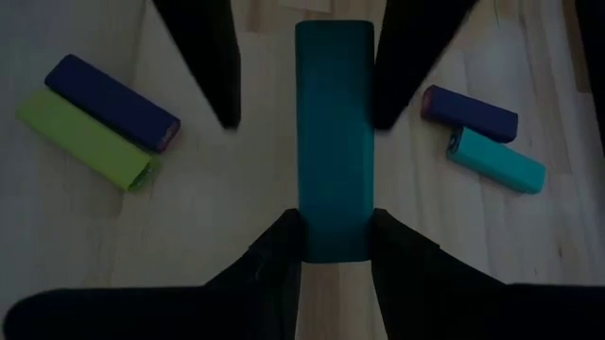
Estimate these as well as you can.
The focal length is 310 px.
The actual distance between pixel (458, 62) and pixel (160, 176) is close to 9.8 inches.
Pixel (458, 62) sits 10.1 inches from the camera.
The estimated depth of pixel (451, 190) from the camera is 9.1 inches.
The camera sees pixel (160, 176) at a depth of 7.6 inches.
Between pixel (576, 259) and pixel (240, 140), the one that comes first in depth is pixel (240, 140).
The estimated depth of pixel (23, 144) from the camera is 7.1 inches.
Pixel (199, 271) sits 7.3 inches from the camera.
